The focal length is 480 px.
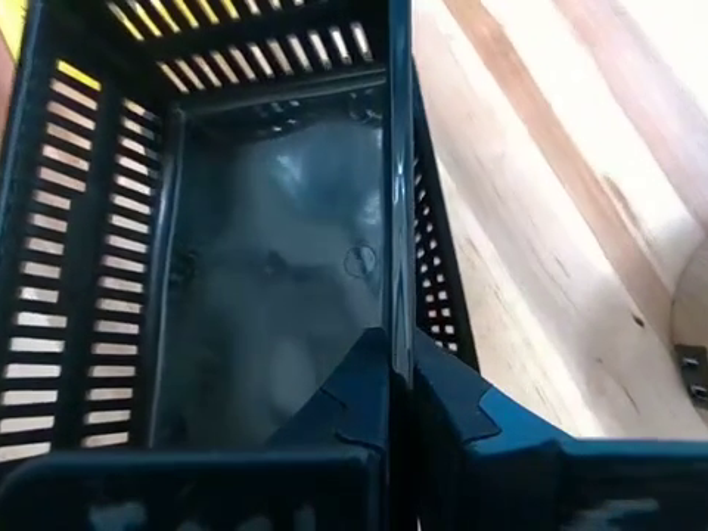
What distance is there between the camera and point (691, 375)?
0.213 metres

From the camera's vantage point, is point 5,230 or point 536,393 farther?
point 536,393

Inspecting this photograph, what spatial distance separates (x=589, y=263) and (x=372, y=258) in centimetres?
12.8

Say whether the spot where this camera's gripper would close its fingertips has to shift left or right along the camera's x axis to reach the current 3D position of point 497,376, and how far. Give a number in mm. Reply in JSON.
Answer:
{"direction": "right", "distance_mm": 60}

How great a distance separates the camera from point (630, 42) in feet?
0.788

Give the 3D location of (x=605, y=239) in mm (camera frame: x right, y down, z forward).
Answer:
(121, -13, 233)

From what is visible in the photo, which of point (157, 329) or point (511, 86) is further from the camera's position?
point (511, 86)

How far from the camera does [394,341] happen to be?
0.087 meters

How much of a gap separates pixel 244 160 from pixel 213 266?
0.137ft

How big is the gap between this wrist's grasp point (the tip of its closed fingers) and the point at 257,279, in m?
0.076

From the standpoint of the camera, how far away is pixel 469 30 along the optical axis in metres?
0.249

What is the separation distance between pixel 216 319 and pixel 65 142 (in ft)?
0.241

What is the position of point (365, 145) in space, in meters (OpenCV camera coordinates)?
(0.004, -0.043, 0.172)

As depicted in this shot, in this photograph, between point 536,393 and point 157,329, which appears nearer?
point 157,329

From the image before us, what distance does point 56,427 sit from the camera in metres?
0.139

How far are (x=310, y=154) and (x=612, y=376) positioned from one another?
0.570ft

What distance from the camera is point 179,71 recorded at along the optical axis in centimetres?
17.7

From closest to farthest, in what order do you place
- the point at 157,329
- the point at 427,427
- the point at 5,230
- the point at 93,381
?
1. the point at 427,427
2. the point at 5,230
3. the point at 93,381
4. the point at 157,329

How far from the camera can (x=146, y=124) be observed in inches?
7.04

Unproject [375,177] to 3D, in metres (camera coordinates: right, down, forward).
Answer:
(0.007, -0.031, 0.169)

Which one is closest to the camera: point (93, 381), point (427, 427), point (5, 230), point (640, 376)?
point (427, 427)

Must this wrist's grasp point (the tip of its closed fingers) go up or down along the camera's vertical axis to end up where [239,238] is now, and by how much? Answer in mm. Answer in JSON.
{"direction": "up", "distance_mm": 29}

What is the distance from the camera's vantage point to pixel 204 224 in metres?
0.178

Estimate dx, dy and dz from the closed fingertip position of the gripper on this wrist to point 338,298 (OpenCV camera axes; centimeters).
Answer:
(-1.4, -0.8, 5.3)

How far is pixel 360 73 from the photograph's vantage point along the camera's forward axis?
0.177 metres

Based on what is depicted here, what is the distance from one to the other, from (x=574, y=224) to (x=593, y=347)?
5.9cm

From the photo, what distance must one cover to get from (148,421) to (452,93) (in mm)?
204
